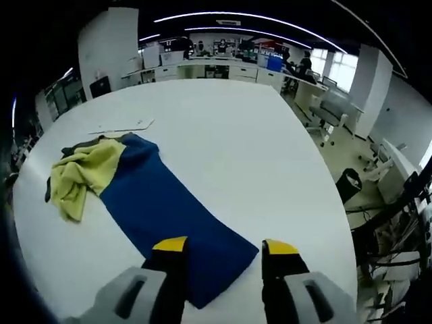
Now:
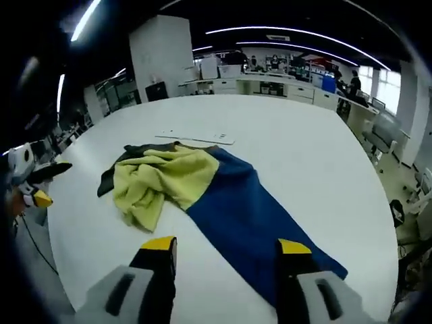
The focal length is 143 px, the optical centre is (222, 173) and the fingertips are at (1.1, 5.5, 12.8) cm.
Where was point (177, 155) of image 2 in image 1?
[94, 147]
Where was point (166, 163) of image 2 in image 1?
[86, 157]
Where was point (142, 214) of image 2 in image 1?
[71, 206]
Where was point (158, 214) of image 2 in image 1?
[82, 204]
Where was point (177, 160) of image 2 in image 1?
[93, 152]
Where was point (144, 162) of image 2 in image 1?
[70, 160]
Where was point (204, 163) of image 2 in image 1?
[112, 150]
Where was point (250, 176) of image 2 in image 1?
[151, 155]
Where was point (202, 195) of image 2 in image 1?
[111, 180]
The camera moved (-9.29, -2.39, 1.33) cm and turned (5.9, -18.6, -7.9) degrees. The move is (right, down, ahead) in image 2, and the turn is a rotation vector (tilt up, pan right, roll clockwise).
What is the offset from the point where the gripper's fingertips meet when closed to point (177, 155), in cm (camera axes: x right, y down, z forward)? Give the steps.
Match in image 1: (94, 147)
Lens distortion: too large to triangulate
Estimated depth ≈ 27.3 cm
Right of the camera ≈ -8.9 cm
Down from the camera ≈ -3.7 cm
Offset = (right, down, depth) - fingertips = (-8.9, -3.7, 27.3) - (1.1, 5.5, 12.8) = (-10.0, -9.2, 14.5) cm
Would the fingertips close on that exact spot? no
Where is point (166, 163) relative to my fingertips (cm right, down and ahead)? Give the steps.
Match in image 1: (86, 157)
Lens distortion: too large to triangulate
Estimated depth ≈ 25.5 cm
Right of the camera ≈ -10.6 cm
Down from the camera ≈ -2.0 cm
Offset = (right, down, depth) - fingertips = (-10.6, -2.0, 25.5) - (1.1, 5.5, 12.8) = (-11.7, -7.5, 12.7) cm
Would the fingertips close on that exact spot? no
